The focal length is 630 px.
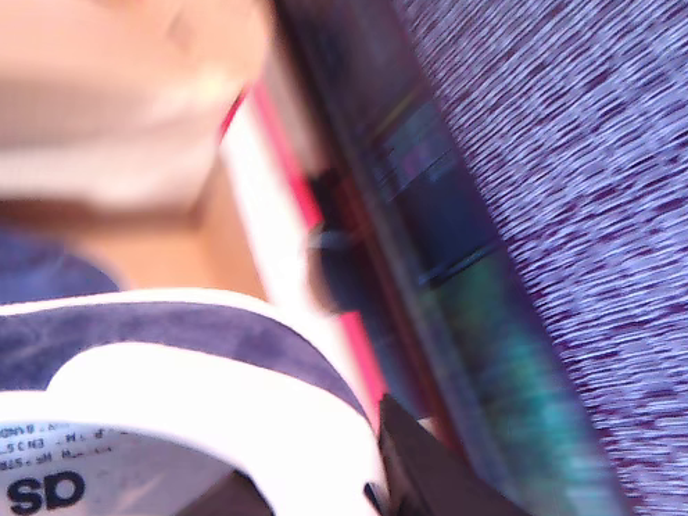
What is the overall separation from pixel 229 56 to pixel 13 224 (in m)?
0.15

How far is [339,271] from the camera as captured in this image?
0.29 m

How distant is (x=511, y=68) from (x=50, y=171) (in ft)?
0.71

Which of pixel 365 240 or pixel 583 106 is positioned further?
pixel 365 240

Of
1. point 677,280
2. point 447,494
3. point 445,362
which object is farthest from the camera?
point 445,362

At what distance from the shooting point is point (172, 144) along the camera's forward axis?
0.32m

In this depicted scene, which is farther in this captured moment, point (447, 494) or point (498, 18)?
point (498, 18)

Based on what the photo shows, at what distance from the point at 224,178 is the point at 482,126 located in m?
0.15

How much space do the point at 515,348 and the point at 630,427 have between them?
0.158 feet

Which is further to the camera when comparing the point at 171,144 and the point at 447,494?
the point at 171,144

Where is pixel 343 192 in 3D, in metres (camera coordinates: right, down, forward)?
(0.000, -0.032, 0.308)

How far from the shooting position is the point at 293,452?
0.08 metres

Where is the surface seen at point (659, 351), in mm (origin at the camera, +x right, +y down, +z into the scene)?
(98, 29, 197)

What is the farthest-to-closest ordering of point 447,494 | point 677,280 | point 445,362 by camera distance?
point 445,362, point 677,280, point 447,494

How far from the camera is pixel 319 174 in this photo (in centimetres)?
31.1

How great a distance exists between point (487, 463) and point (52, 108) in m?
0.24

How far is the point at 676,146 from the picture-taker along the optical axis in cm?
19.3

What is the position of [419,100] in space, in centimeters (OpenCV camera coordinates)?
(3.3, -6.8, 27.6)

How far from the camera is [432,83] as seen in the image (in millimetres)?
271

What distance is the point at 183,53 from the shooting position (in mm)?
317

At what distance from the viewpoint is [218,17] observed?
0.35 m

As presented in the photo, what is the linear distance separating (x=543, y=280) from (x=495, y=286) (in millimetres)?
21

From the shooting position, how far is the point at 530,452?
23.4cm
